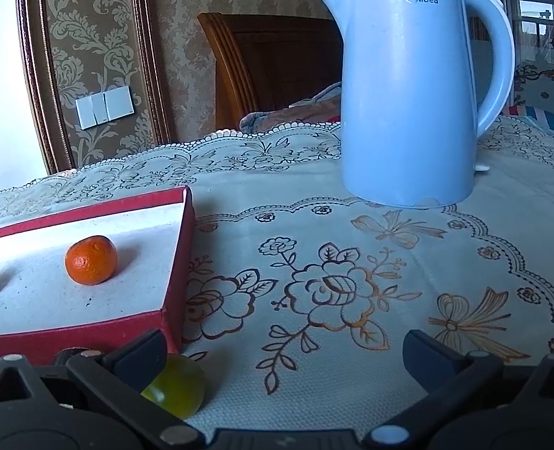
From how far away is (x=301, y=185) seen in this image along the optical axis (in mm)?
409

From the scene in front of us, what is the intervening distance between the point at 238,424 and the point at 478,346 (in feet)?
0.449

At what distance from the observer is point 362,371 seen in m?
0.173

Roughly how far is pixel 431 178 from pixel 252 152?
319mm

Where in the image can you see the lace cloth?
[391, 286]

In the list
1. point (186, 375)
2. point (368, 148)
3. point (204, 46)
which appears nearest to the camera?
point (186, 375)

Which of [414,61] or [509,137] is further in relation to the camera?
[509,137]

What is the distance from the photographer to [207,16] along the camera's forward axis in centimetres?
115.2

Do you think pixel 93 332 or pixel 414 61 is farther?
pixel 414 61

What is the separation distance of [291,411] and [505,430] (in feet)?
0.411

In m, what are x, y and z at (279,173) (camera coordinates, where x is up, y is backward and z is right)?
(0.066, -0.454, 0.003)

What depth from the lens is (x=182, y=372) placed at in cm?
15.3

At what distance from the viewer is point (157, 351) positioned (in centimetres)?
11.4

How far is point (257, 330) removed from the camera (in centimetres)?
20.8

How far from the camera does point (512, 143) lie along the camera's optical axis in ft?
1.679

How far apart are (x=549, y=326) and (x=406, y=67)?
247 mm

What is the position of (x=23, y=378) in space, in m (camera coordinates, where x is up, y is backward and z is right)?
(-0.035, -0.063, -0.060)

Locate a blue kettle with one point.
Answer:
[411,87]

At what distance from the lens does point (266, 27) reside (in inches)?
52.47
